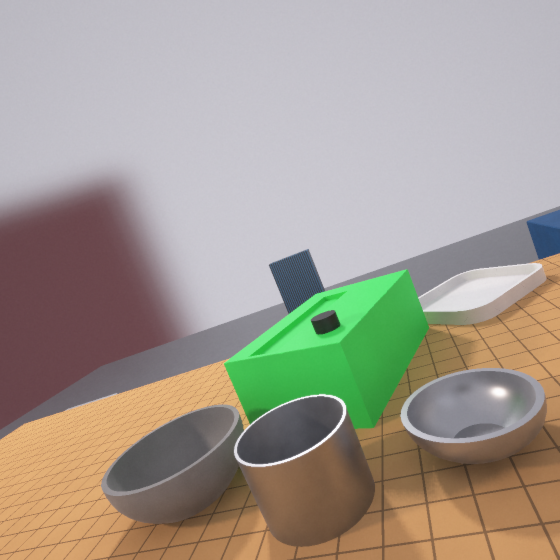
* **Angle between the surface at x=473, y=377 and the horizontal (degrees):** 81
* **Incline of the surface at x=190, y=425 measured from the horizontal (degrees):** 80
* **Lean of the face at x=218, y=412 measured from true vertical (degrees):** 6
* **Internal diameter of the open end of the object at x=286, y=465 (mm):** 73
